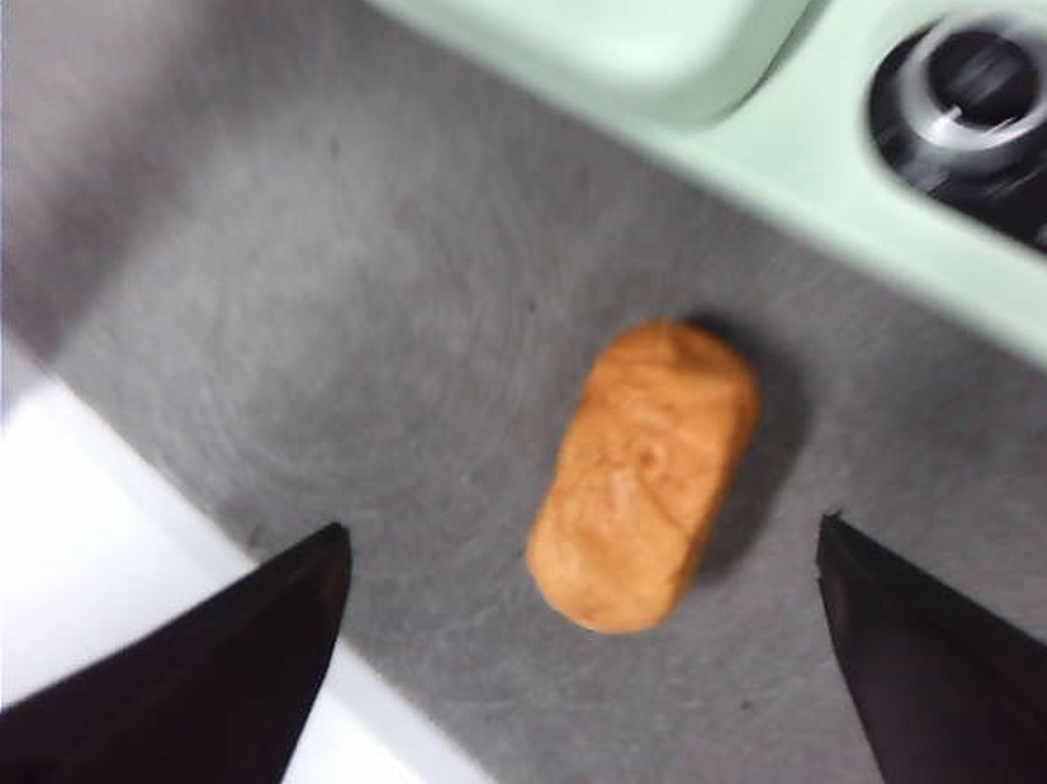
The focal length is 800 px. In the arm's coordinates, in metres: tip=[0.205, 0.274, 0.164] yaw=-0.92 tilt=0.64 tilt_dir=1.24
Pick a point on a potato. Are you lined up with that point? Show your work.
Potato: at (658, 436)
Where the gripper would land if it went straight down: (753, 514)
Error right in the image ~ -0.017 m
Error up in the image ~ 0.023 m
Image right, in the arm's axes = (cos(yaw), sin(yaw)) = (cos(-0.92), sin(-0.92)) = (0.606, -0.796)
Image up, in the arm's axes = (-sin(yaw), cos(yaw)) = (0.796, 0.606)
Move = error right * image right + error up * image up = -0.017 * (0.606, -0.796) + 0.023 * (0.796, 0.606) = (0.008, 0.027) m
New position = tip + move = (0.205, 0.274) + (0.008, 0.027) = (0.213, 0.301) m
Distance to move = sqrt(0.008**2 + 0.027**2) = 0.028 m
Lined up (within 0.02 m)? 0.028 >= 0.02, so no
